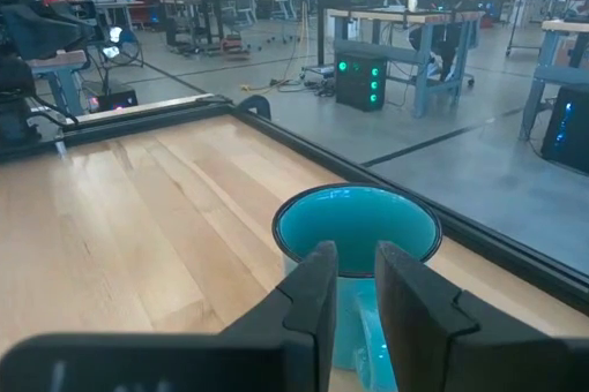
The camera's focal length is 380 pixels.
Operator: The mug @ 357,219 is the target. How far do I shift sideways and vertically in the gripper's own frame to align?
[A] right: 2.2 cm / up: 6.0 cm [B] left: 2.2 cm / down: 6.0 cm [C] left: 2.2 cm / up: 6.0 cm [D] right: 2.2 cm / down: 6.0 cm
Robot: D
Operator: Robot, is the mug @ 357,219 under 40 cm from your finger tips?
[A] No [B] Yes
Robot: B
